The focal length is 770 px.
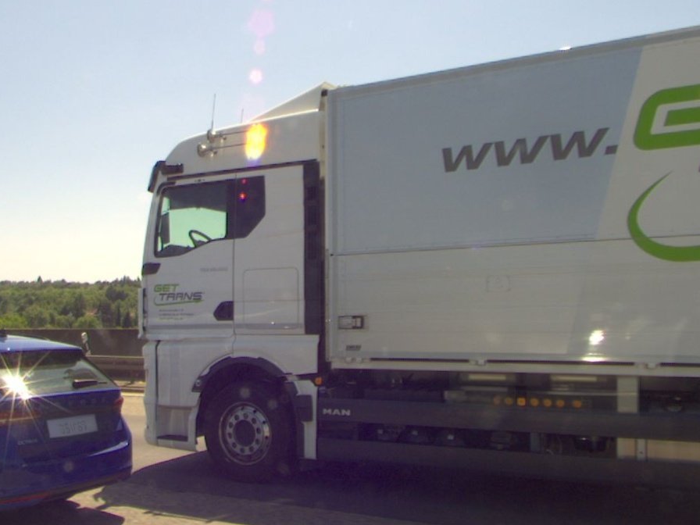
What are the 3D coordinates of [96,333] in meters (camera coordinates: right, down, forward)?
(-6.82, 1.81, 19.82)

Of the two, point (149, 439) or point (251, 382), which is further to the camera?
point (251, 382)

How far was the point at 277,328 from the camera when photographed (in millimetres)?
7361

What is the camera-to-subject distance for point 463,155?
6816mm

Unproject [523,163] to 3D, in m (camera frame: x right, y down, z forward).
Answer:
(1.36, -0.76, 6.66)

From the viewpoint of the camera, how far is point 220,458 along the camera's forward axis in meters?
8.78

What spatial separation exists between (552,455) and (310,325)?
7.91 ft

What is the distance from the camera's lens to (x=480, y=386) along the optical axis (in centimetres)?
700

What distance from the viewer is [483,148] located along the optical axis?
22.2 feet

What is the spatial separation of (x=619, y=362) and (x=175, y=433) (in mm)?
4352

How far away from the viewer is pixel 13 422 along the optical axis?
462cm

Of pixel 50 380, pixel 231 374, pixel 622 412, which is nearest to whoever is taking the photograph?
pixel 50 380

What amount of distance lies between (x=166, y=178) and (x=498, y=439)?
4.27 metres

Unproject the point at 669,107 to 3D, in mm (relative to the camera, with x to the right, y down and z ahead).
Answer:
(2312, -1084, 6283)

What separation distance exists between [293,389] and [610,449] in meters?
2.96

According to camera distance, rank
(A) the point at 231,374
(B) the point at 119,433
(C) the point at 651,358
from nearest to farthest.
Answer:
(B) the point at 119,433
(C) the point at 651,358
(A) the point at 231,374

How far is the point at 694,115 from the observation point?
623 centimetres

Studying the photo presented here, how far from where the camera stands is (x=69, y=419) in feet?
16.1

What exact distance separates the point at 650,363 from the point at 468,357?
4.35ft

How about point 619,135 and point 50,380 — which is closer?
point 50,380

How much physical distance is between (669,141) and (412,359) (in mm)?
2502

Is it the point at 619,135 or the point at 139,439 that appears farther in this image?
the point at 619,135

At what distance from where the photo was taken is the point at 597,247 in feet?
21.5
